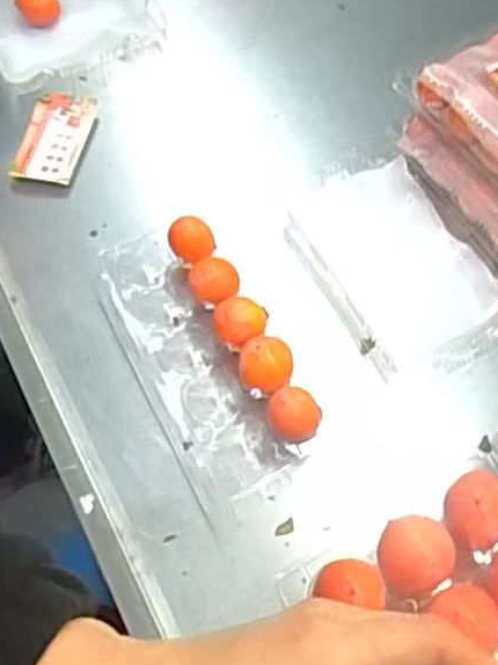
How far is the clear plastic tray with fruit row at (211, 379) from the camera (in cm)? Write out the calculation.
Edges: (105, 252), (264, 481)
Actual size ≈ 22.4 cm
Size in pixels = √((264 − 105)² + (481 − 252)²) = 279 px
Focal length ≈ 750 px
Depth = focal length × actual size / size in pixels = 750 × 22.4 / 279 = 60.2 cm
